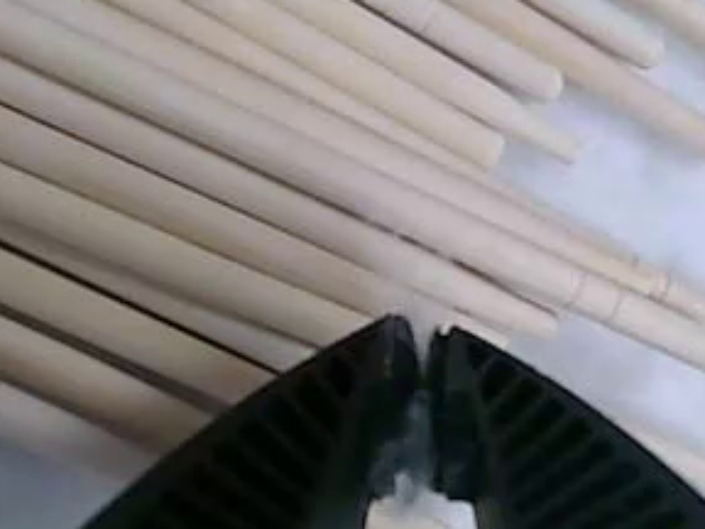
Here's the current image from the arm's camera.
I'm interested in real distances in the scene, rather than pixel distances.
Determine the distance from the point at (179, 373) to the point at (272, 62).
4 centimetres.
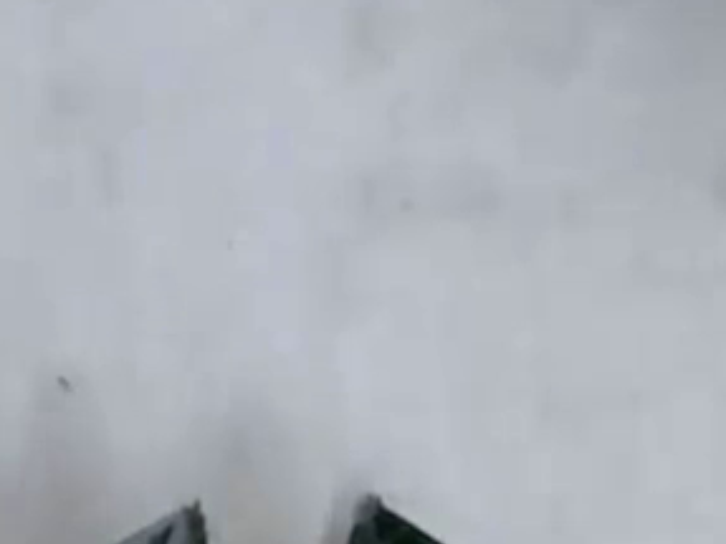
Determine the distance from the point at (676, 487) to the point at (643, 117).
5 centimetres.
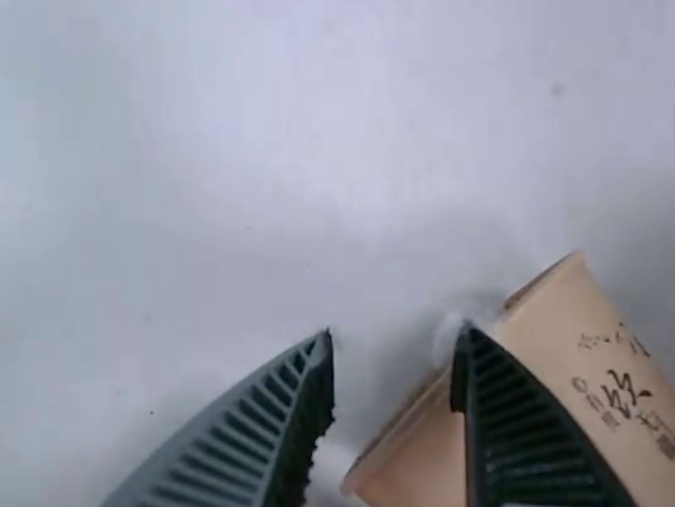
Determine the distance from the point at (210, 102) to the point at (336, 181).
5 centimetres.
